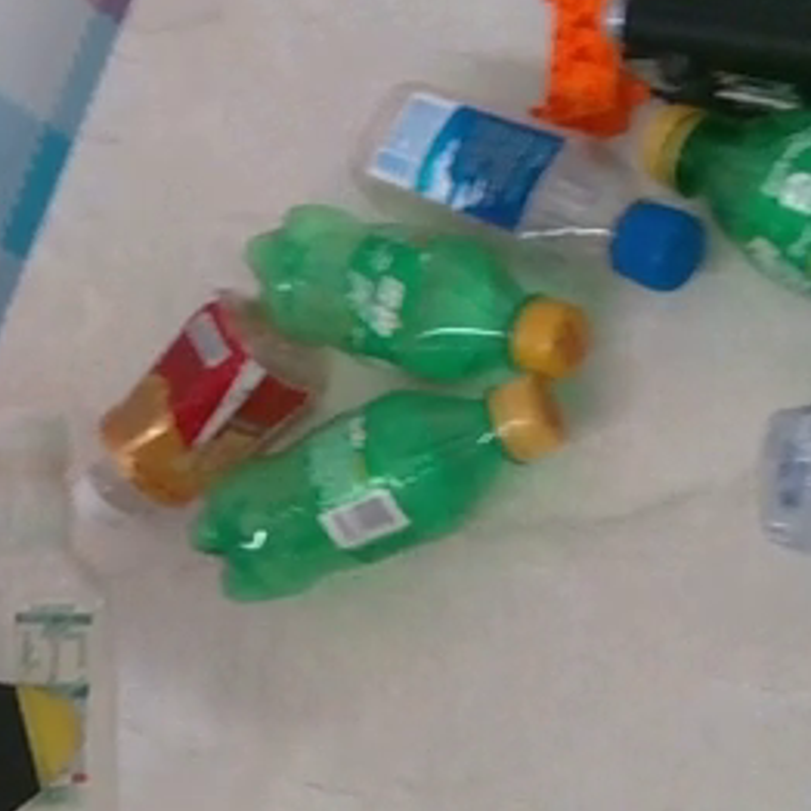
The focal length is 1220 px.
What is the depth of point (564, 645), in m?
0.459
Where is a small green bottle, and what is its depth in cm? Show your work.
Position in the image: (388, 475)
Edge pixels: (345, 414), (411, 547)
Span in the image = √((411 − 345)² + (547 − 414)²) = 148 px
True span ≈ 5.8 cm
Depth = focal length × true span / span in the image = 1220 × 5.8 / 148 = 47.8 cm
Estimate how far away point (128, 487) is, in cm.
57.8
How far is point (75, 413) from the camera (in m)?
0.680
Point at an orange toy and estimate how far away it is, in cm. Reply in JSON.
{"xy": [589, 91], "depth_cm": 49.8}
